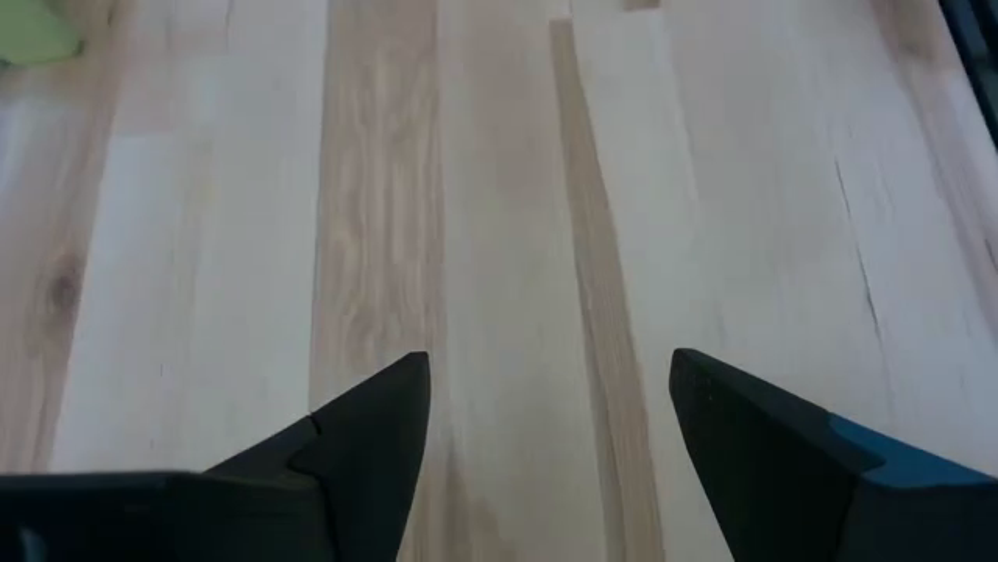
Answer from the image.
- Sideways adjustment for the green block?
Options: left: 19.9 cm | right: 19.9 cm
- left: 19.9 cm
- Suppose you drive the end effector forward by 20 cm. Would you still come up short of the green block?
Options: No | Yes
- No
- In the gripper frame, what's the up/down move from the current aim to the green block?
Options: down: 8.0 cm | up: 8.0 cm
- up: 8.0 cm
